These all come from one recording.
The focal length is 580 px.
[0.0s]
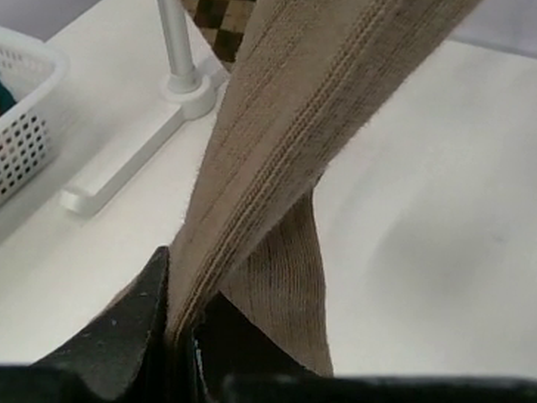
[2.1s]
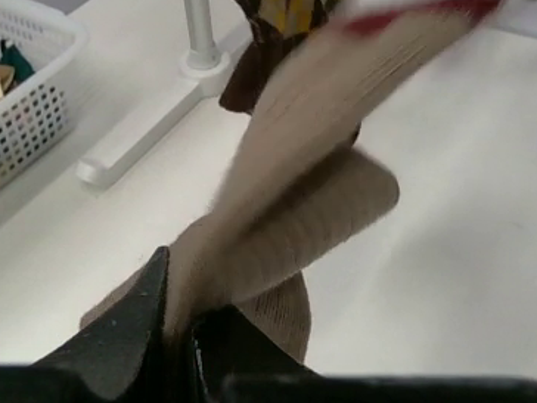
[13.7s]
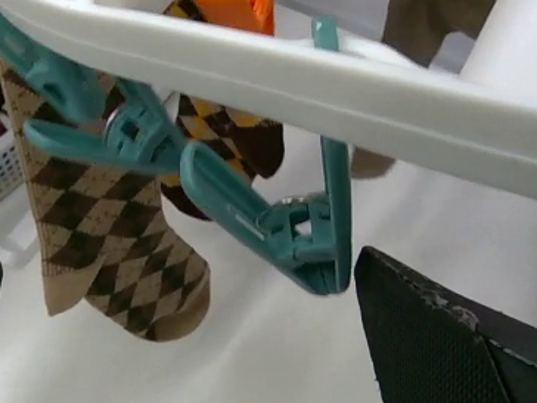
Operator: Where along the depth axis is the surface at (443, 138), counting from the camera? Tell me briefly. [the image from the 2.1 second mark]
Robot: 53.8 centimeters, roughly.
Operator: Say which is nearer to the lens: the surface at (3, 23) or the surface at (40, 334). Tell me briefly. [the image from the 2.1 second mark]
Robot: The surface at (40, 334) is closer to the camera.
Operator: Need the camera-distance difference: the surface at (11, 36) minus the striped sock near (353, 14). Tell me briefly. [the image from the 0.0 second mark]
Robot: Around 45.3 centimeters, I think.
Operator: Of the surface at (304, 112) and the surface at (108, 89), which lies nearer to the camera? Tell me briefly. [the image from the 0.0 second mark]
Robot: The nearer one is the surface at (304, 112).
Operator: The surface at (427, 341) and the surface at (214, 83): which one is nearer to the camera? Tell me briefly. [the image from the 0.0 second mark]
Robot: The surface at (427, 341) is nearer.
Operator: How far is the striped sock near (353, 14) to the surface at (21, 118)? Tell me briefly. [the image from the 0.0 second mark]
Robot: approx 46.1 centimeters
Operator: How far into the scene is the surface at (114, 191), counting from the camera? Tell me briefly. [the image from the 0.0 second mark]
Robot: Approximately 52.8 centimeters.
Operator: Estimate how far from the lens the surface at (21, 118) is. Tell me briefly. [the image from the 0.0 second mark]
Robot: The camera is 48.2 centimeters from the surface at (21, 118).
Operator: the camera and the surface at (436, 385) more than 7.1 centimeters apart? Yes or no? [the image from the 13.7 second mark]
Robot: Yes.
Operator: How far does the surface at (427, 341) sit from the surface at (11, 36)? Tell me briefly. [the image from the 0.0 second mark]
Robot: Straight line: 46.1 centimeters.
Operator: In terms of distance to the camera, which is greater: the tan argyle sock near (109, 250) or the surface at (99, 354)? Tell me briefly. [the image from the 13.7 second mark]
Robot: The surface at (99, 354), I'd say.
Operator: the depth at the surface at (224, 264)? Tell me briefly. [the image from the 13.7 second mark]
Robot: That's 57.1 centimeters.
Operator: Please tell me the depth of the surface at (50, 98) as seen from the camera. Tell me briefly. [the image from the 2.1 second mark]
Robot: Its depth is about 50.4 centimeters.
